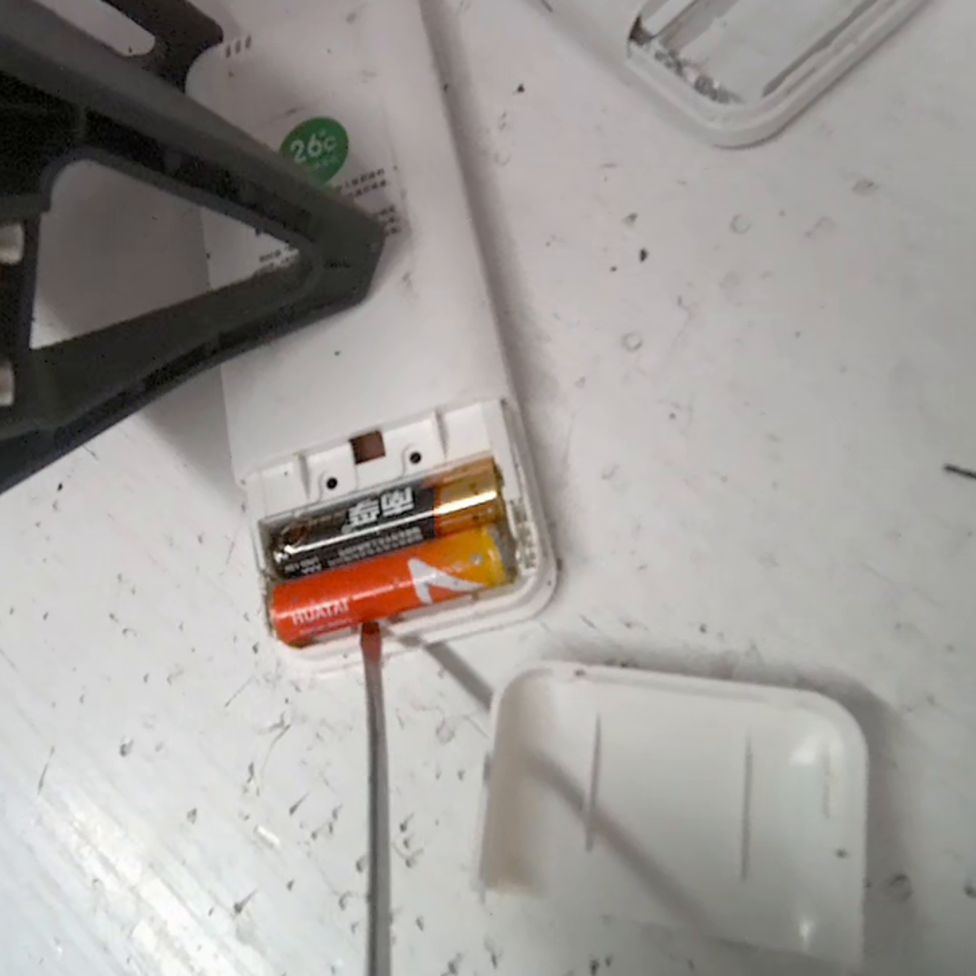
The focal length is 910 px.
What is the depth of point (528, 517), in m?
0.16
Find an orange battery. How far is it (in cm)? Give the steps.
Pixel: (461, 564)
Endpoints: (272, 619), (508, 554)
Apparent size = sqrt((508 - 272)**2 + (619 - 554)**2) = 245 px
Physical size ~ 4.2 cm
Distance = focal length * physical size / apparent size = 910 * 4.2 / 245 = 15.6 cm
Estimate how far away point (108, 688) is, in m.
0.18
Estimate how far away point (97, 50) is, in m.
0.11
